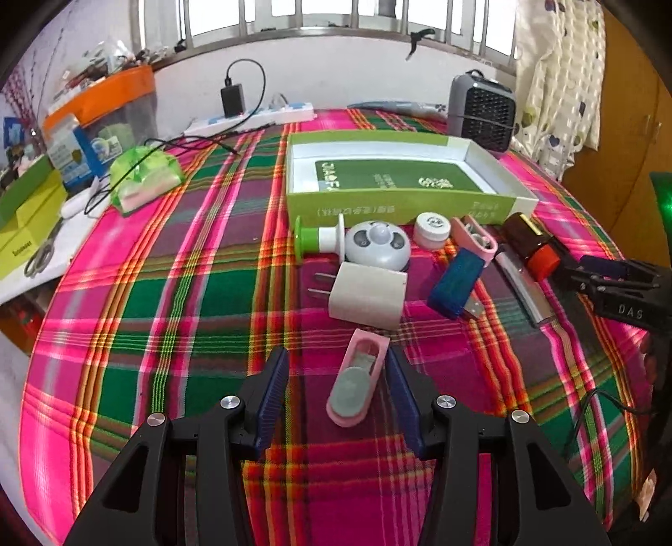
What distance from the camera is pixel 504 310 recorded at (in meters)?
0.150

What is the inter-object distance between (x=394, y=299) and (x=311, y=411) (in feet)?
0.231

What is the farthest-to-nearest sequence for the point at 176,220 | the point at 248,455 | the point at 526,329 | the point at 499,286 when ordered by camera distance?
1. the point at 176,220
2. the point at 499,286
3. the point at 526,329
4. the point at 248,455

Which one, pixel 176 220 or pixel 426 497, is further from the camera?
pixel 176 220

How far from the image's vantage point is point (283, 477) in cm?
9.2

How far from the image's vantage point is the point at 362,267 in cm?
14.8

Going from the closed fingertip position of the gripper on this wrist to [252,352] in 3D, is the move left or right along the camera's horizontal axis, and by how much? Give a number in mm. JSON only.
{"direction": "left", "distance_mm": 45}

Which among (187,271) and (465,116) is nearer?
(187,271)

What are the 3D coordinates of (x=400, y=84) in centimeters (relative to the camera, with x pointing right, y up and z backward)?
(17.6, 54.8, -53.2)

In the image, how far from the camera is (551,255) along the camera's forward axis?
14.8 cm

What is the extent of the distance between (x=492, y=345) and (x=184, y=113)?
76.4 centimetres

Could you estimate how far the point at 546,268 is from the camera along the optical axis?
0.491 feet

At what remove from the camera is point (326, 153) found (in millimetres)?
280

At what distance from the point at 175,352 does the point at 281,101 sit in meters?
0.483

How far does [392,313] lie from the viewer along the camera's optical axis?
0.130 metres

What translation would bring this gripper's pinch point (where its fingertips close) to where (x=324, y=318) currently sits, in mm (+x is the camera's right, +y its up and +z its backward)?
(-6, 16, -17)

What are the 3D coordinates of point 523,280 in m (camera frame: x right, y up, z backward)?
(0.140, 0.004, -0.156)

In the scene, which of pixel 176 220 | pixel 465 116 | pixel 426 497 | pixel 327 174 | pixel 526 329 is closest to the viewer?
pixel 426 497

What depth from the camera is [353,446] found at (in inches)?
4.09

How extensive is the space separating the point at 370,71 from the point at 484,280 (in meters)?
0.644

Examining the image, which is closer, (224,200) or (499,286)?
(499,286)

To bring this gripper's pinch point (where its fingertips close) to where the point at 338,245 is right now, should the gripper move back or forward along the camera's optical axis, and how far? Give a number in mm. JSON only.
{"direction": "forward", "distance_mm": 23}

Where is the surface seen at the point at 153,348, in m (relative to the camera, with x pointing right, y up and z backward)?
(-0.117, -0.040, -0.132)

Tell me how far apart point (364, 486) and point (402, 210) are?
182 millimetres

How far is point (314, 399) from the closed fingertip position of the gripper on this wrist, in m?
0.026

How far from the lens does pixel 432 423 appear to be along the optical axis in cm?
6.9

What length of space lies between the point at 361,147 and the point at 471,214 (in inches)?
6.23
